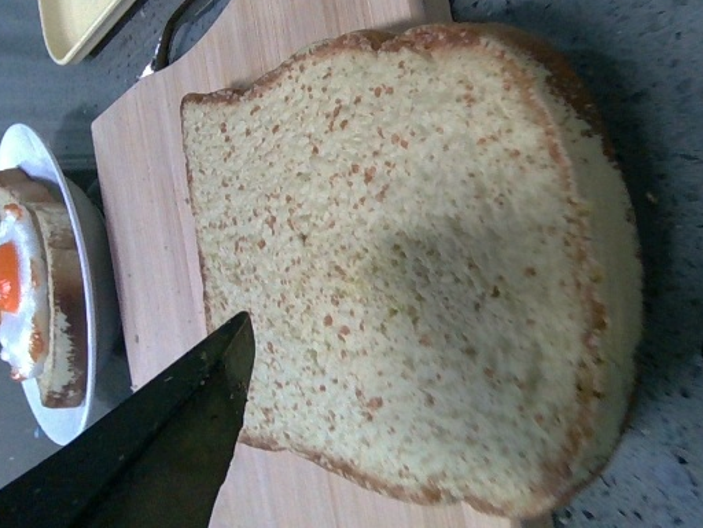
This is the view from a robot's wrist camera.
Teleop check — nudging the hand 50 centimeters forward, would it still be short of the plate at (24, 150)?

No

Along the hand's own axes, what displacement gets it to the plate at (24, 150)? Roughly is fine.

Left by 0.26 meters / down by 0.07 meters / forward by 0.23 meters

